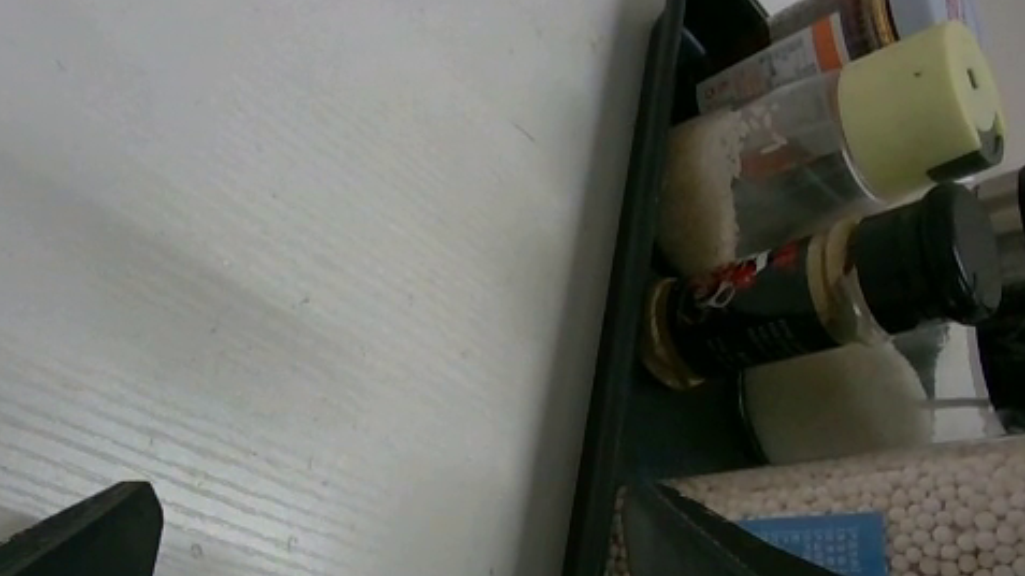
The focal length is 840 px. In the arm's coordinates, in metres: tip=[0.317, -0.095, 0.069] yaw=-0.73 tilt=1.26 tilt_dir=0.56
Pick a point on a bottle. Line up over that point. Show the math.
Bottle: pixel (890, 271)
Spot straight below the gripper: (230, 532)
Gap right in the picture ≈ 0.149 m
Gap up in the picture ≈ 0.075 m
Picture right, in the arm's axes = (cos(yaw), sin(yaw)) = (cos(-0.73), sin(-0.73)) = (0.745, -0.667)
Picture up, in the arm's axes = (-sin(yaw), cos(yaw)) = (0.667, 0.745)
Move = gap right × picture right + gap up × picture up = 0.149 × (0.745, -0.667) + 0.075 × (0.667, 0.745) = (0.161, -0.044) m
Target = tip + move = (0.317, -0.095) + (0.161, -0.044) = (0.478, -0.139) m
Length of the move = √(0.161² + (-0.044)²) = 0.167 m
Lined up before the move (within 0.02 m)? 0.167 ≥ 0.02, so no
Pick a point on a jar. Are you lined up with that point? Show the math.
Jar: pixel (985, 534)
Spot straight below the gripper: (230, 532)
Gap right in the picture ≈ 0.120 m
Gap up in the picture ≈ -0.002 m
Picture right, in the arm's axes = (cos(yaw), sin(yaw)) = (cos(-0.73), sin(-0.73)) = (0.745, -0.667)
Picture up, in the arm's axes = (-sin(yaw), cos(yaw)) = (0.667, 0.745)
Move = gap right × picture right + gap up × picture up = 0.120 × (0.745, -0.667) + (-0.002) × (0.667, 0.745) = (0.088, -0.082) m
Target = tip + move = (0.317, -0.095) + (0.088, -0.082) = (0.405, -0.177) m
Length of the move = √(0.088² + (-0.082)²) = 0.120 m
Lined up (within 0.02 m)? 0.120 ≥ 0.02, so no
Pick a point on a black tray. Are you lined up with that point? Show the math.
Black tray: pixel (647, 428)
Spot straight below the gripper: (230, 532)
Gap right in the picture ≈ 0.158 m
Gap up in the picture ≈ 0.049 m
Picture right, in the arm's axes = (cos(yaw), sin(yaw)) = (cos(-0.73), sin(-0.73)) = (0.745, -0.667)
Picture up, in the arm's axes = (-sin(yaw), cos(yaw)) = (0.667, 0.745)
Move = gap right × picture right + gap up × picture up = 0.158 × (0.745, -0.667) + 0.049 × (0.667, 0.745) = (0.150, -0.069) m
Target = tip + move = (0.317, -0.095) + (0.150, -0.069) = (0.467, -0.164) m
Length of the move = √(0.150² + (-0.069)²) = 0.165 m
Lined up (within 0.02 m)? 0.165 ≥ 0.02, so no
